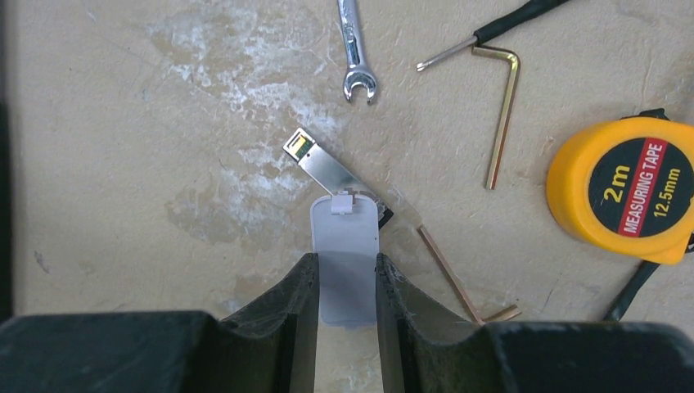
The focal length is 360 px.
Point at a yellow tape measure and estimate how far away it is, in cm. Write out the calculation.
Location: (620, 178)
Opposite edges: (620, 120), (620, 253)
Size in the image = 253 - 120 = 133 px
Actual size ≈ 5.4 cm
Depth = focal length · actual size / size in the image = 360 · 5.4 / 133 = 14.6 cm
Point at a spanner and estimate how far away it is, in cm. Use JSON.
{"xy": [360, 77], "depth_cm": 15.9}
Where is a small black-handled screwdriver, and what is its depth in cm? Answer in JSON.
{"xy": [493, 28], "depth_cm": 15.0}
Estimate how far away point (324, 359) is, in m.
0.184
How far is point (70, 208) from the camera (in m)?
0.183
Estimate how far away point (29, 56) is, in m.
0.173
